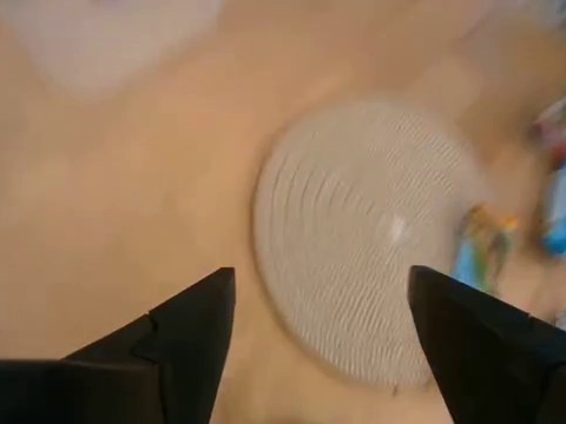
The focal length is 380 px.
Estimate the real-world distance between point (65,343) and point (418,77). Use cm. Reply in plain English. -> A string stretched from point (65,343) to point (418,77) would measure 30.8 centimeters.
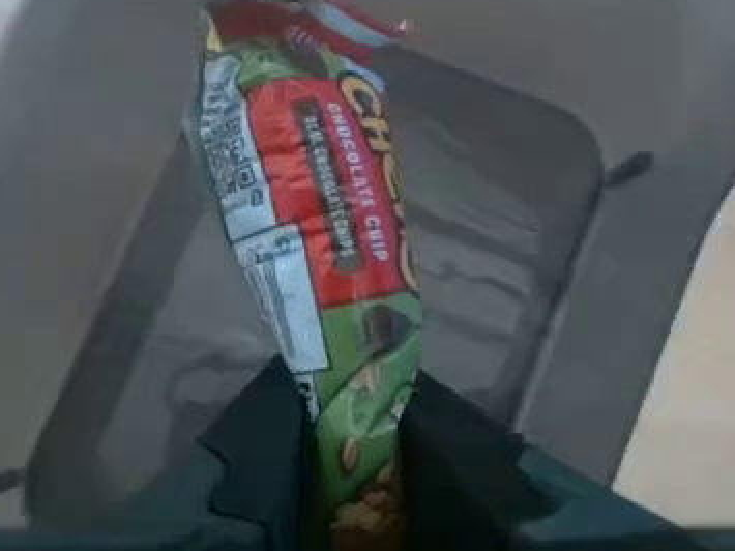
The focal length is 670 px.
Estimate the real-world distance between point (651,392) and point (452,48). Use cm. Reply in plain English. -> A string stretched from point (651,392) to point (452,48) would measure 11.1 centimeters.
